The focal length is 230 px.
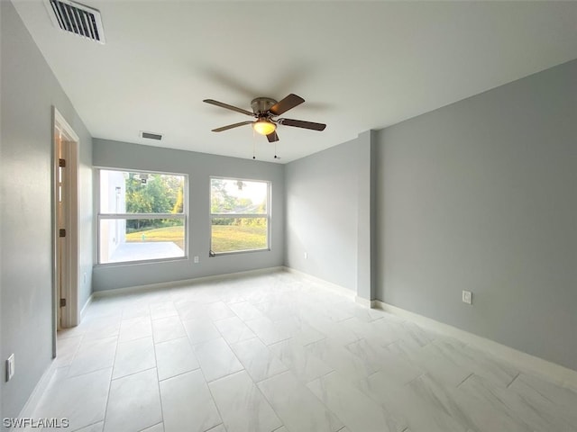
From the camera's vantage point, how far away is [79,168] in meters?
2.85

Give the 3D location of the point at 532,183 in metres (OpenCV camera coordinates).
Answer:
(2.09, -0.28, 2.00)

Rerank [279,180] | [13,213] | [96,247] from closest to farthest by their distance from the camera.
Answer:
1. [13,213]
2. [96,247]
3. [279,180]

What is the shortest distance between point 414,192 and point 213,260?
3.69 metres

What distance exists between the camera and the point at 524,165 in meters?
2.04

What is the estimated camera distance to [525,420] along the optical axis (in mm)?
1473

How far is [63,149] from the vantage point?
2.70 metres

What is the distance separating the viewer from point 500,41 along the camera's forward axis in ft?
5.28

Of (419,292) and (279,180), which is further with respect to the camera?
(279,180)

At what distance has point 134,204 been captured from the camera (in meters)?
3.97

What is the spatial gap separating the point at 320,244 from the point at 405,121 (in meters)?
2.42

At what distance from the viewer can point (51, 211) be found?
6.36ft

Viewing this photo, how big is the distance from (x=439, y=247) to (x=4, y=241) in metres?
3.55

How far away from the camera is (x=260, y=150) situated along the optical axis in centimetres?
431

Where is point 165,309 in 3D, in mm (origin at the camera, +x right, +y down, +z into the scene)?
(-1678, 1272, 3172)

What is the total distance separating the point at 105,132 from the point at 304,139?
294 centimetres

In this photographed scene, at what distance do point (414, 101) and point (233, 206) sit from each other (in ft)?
12.0

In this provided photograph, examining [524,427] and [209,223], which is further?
[209,223]

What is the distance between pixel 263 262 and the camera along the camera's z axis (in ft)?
17.0

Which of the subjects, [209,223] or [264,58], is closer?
[264,58]

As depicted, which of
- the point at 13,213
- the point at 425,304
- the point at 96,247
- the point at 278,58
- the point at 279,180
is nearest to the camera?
the point at 13,213

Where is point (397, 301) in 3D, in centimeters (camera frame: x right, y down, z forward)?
(143, 114, 307)

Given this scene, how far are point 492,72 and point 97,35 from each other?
303 centimetres
